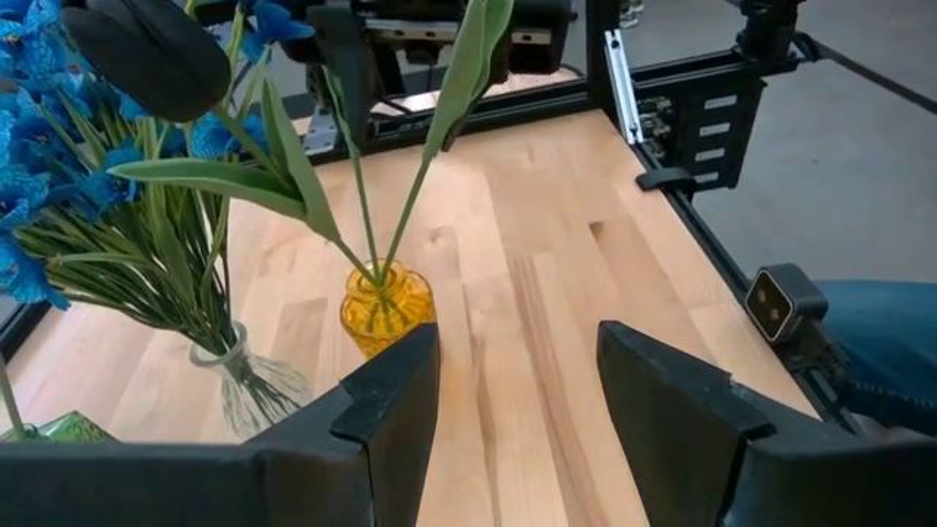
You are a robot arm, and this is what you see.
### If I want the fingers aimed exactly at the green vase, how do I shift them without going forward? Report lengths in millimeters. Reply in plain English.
It needs 289 mm left and 163 mm down.

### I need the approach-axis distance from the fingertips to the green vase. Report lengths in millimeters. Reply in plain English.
I'd say 173 mm.

